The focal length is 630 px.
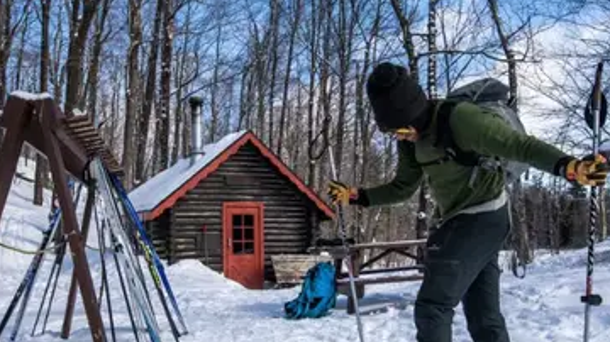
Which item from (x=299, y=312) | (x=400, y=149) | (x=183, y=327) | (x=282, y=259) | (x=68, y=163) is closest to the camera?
(x=400, y=149)

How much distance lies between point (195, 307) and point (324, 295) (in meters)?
2.67

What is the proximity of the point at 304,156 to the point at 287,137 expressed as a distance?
2.95 metres

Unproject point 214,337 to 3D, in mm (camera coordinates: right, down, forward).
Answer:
(-908, 1677, 6224)

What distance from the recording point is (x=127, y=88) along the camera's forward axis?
22.6 m

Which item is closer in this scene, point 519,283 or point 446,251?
point 446,251

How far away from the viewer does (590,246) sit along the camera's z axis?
2772 millimetres

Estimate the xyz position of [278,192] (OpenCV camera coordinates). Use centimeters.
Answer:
(-74, 61, 1781)

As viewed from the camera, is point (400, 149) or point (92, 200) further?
point (92, 200)

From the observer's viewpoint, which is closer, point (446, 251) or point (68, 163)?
point (446, 251)

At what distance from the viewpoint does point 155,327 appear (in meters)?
5.09

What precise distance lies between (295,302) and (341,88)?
15.5 meters

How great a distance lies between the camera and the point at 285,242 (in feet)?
57.9

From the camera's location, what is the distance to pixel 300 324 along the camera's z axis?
7.07m

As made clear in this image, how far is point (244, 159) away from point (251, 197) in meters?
1.05

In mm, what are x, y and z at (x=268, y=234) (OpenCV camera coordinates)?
(-1017, 1795, 17559)

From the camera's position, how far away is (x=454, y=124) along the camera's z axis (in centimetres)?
310

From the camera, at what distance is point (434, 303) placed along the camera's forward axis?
3.07m

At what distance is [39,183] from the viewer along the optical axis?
74.1 feet

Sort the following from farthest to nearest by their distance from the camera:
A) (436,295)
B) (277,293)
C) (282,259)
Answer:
(282,259), (277,293), (436,295)

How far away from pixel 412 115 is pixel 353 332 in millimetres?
3710

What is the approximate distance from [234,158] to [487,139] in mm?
14682

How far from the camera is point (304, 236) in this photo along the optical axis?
59.0 feet
